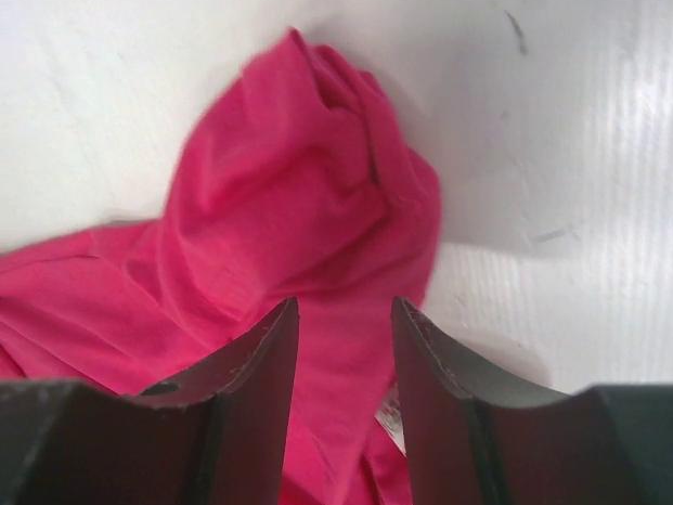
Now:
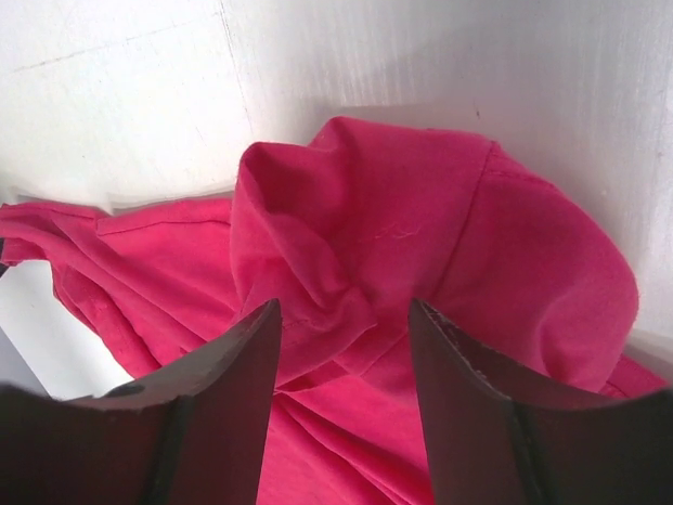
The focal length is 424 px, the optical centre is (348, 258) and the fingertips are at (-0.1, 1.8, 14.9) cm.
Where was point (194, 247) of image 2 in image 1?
[65, 282]
